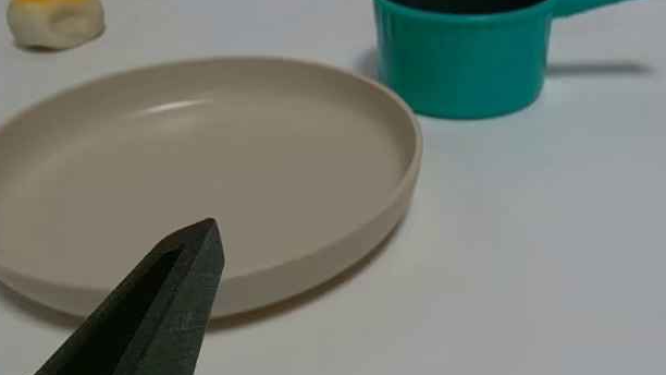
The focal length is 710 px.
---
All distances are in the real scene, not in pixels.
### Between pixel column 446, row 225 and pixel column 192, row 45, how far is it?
Best guess: 0.295 metres.

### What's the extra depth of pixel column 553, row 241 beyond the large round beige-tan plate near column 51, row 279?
Pixel column 553, row 241 is farther by 0.049 metres.

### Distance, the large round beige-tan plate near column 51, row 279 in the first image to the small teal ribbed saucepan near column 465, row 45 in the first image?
0.247 metres or so.

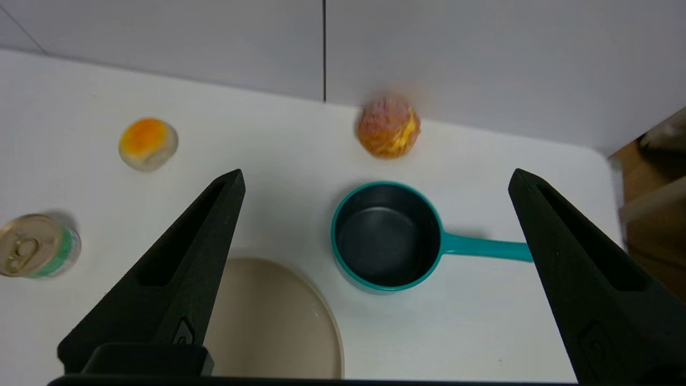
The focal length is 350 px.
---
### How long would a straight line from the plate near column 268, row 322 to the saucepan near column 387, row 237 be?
~0.161 metres

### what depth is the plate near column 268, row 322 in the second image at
Maybe 0.363 metres.

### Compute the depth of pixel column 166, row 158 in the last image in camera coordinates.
The depth is 0.435 metres.

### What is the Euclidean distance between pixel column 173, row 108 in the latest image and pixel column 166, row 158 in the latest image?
The distance is about 0.084 metres.

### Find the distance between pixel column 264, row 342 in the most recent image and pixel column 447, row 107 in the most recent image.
Around 0.359 metres, point to point.

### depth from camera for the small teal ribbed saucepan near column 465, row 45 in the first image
Approximately 0.403 metres.

